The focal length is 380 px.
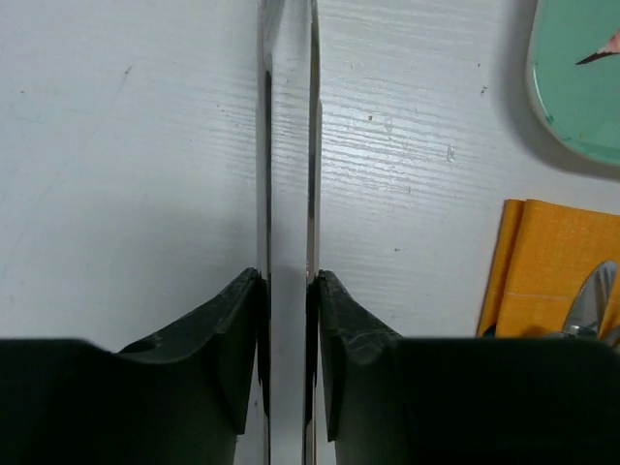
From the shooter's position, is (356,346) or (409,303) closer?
(356,346)

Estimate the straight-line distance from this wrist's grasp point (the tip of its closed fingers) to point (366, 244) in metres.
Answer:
0.05

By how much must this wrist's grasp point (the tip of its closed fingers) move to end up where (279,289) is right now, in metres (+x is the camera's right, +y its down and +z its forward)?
(-0.006, 0.008, 0.031)

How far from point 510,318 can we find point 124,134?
0.20 m

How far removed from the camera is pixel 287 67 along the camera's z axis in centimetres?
17.1

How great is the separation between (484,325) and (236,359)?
0.453 feet

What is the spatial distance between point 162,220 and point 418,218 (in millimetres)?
120

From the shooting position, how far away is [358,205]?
0.585 ft

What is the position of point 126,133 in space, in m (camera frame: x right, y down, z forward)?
(-0.079, -0.046, 0.170)

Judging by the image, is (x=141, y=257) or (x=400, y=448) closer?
(x=400, y=448)

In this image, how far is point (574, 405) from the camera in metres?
0.03

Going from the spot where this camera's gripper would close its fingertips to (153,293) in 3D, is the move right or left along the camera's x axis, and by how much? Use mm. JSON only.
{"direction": "left", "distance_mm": 65}

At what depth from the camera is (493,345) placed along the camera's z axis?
0.03 metres

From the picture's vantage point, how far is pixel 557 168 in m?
0.18

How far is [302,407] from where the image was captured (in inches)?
7.29

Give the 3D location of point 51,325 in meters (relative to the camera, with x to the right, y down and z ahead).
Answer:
(-0.118, 0.042, 0.178)

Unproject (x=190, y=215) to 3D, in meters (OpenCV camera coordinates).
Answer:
(-0.052, -0.010, 0.175)

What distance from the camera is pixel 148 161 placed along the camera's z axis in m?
0.17

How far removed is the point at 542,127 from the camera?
0.18m

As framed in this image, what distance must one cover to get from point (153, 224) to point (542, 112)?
18.8 centimetres

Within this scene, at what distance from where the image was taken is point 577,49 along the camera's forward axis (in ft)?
0.57

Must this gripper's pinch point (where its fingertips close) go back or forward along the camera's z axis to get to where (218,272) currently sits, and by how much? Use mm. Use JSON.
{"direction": "forward", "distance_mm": 29}

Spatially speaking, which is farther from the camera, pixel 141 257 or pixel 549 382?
pixel 141 257

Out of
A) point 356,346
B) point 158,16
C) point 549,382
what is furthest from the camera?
point 158,16

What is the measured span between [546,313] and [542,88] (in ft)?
0.35

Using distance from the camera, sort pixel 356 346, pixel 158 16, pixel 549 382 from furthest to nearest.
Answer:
pixel 158 16
pixel 356 346
pixel 549 382

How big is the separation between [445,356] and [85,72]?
0.629 feet
